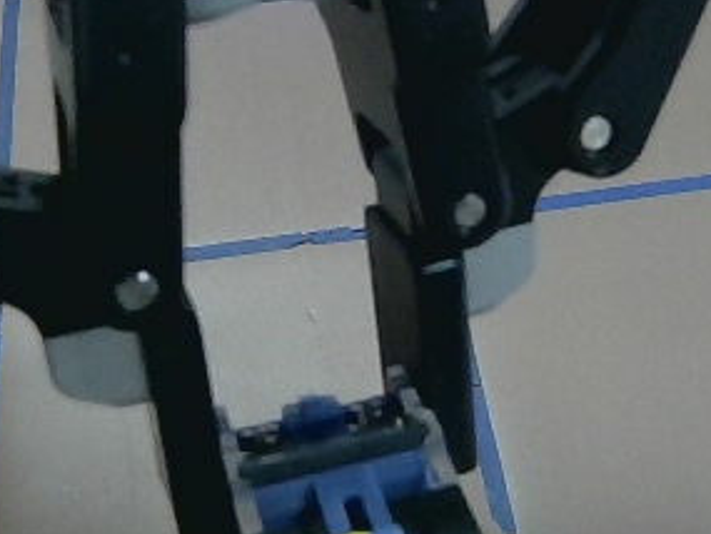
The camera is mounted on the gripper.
farther of the spot at pixel (6, 472) and the spot at pixel (412, 402) = the spot at pixel (6, 472)
excess range of the spot at pixel (298, 230) relative to the spot at pixel (175, 398) = 17.6 inches
the spot at pixel (612, 430) distance from lens = 21.4 inches
depth of the spot at pixel (330, 465) = 7.6 inches
the spot at pixel (333, 140) range from camera = 26.0 inches
distance from the spot at pixel (612, 430) to the spot at pixel (298, 230) = 7.8 inches
